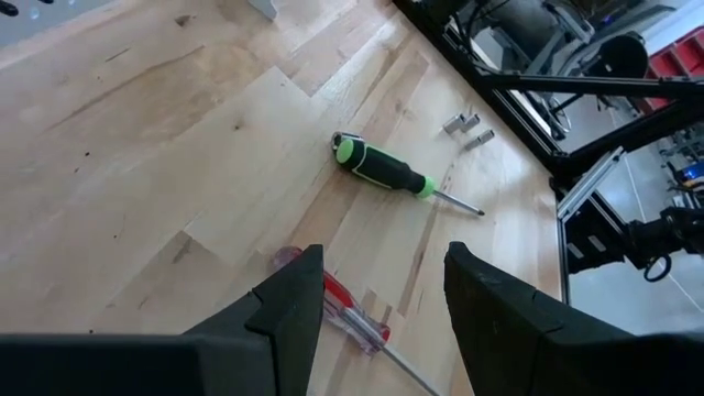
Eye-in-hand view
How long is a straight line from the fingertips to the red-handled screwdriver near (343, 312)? 14.3 cm
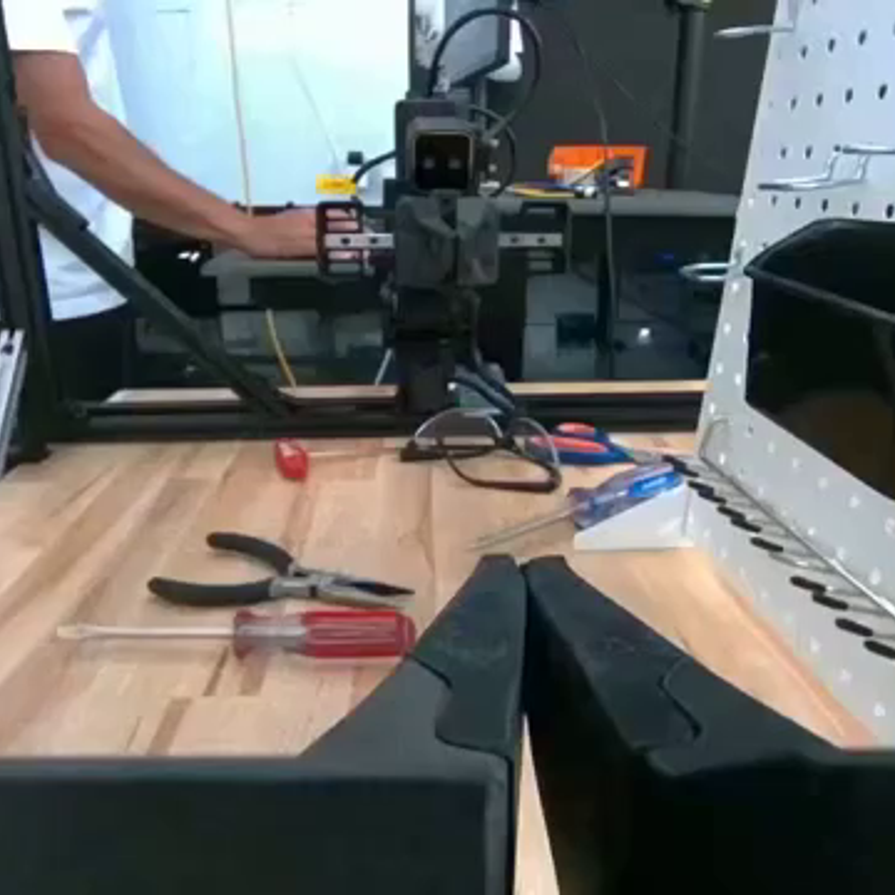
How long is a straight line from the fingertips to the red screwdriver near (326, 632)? 33.1 cm
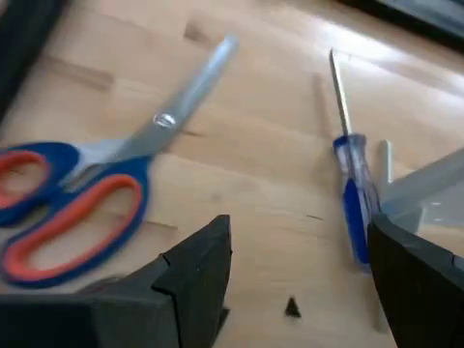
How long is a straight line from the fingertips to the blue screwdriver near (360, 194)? 12.0 cm
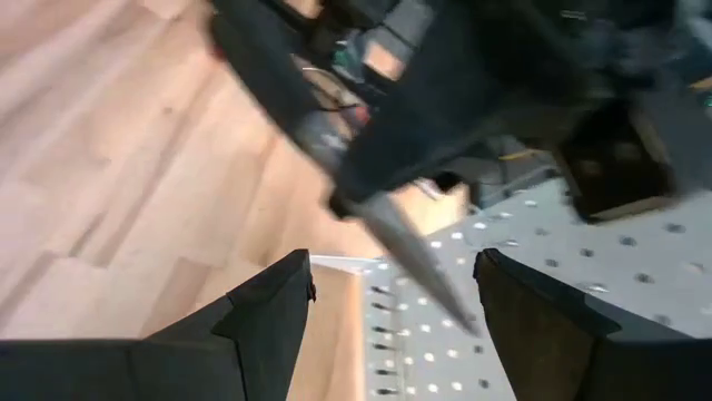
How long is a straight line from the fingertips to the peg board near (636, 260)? 20.2 cm
